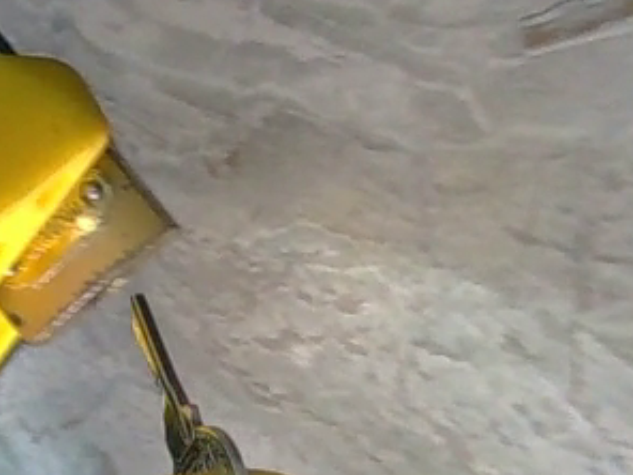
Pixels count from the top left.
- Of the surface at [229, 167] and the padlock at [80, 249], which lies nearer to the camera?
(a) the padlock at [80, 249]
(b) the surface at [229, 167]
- a
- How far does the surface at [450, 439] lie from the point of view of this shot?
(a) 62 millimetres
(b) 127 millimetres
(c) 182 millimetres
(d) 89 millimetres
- b
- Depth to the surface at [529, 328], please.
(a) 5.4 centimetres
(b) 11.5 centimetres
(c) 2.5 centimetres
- b
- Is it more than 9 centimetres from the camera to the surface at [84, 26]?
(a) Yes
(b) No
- a
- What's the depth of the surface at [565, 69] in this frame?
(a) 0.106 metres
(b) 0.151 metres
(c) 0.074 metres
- a
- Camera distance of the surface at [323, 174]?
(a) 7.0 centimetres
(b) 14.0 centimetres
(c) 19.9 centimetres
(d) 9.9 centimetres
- b
